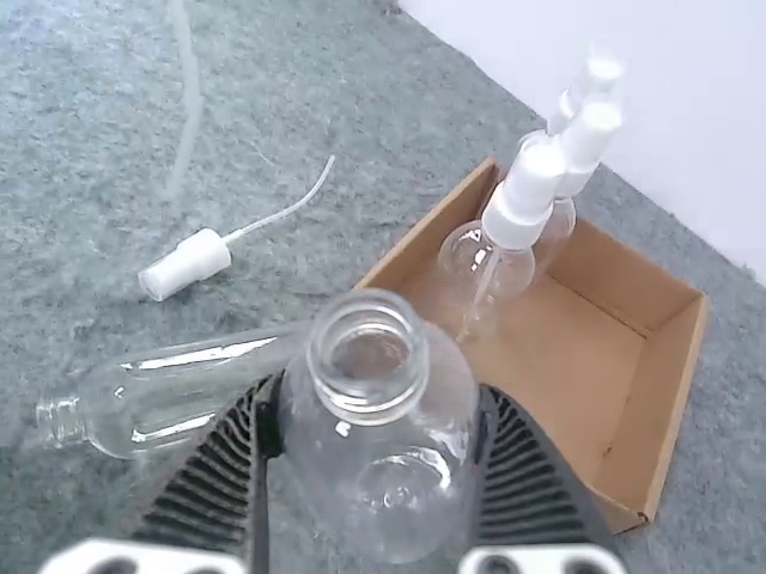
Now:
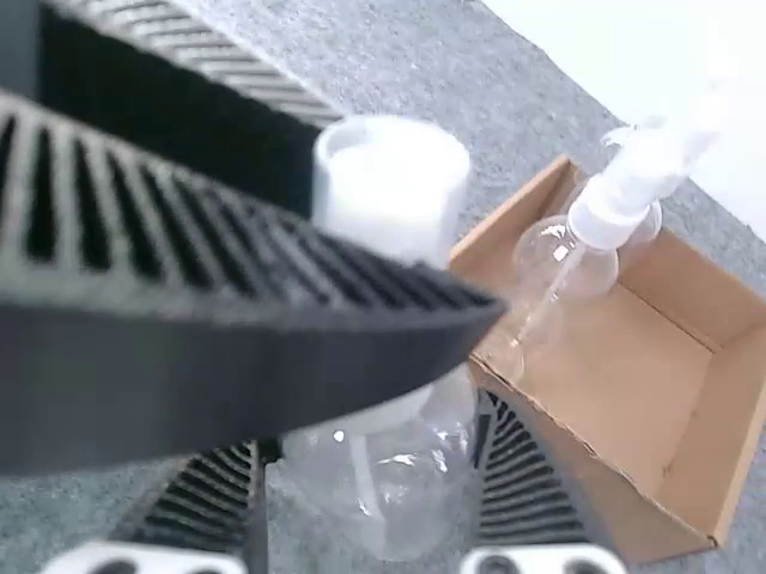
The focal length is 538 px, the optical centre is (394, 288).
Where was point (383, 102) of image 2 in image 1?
[314, 118]
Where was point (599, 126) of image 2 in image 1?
[526, 128]
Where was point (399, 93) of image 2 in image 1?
[329, 108]
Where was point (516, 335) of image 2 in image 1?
[455, 335]
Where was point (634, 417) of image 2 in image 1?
[572, 406]
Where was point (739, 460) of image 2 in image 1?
[665, 439]
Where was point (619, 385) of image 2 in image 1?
[556, 376]
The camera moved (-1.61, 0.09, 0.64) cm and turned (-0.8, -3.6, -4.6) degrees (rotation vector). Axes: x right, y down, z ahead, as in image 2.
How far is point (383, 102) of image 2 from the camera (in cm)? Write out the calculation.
Match in image 1: (314, 118)
Lens distortion: small
With the camera's turn undone = (314, 118) rotated by (0.8, 3.6, 4.6) degrees = (362, 106)
Shift in x = 362 - 383 = -21 px
Pixels from centre = 362 - 394 = -32 px
Depth = (focal length * move right - pixels from centre * move ahead) / shift = (538 * (-1.61) - (-32) * 0.64) / (-21) = (-866.18 - (-20.48)) / (-21) = -845.7 / (-21) = 40.3 cm
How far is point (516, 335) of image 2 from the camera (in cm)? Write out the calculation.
Match in image 1: (455, 335)
Lens distortion: small
With the camera's turn undone = (455, 335) rotated by (0.8, 3.6, 4.6) degrees = (486, 334)
Shift in x = 486 - 516 = -30 px
Pixels from centre = 486 - 394 = 92 px
Depth = (focal length * move right - pixels from centre * move ahead) / shift = (538 * (-1.61) - 92 * 0.64) / (-30) = (-866.18 - 58.88) / (-30) = -925.06 / (-30) = 30.8 cm
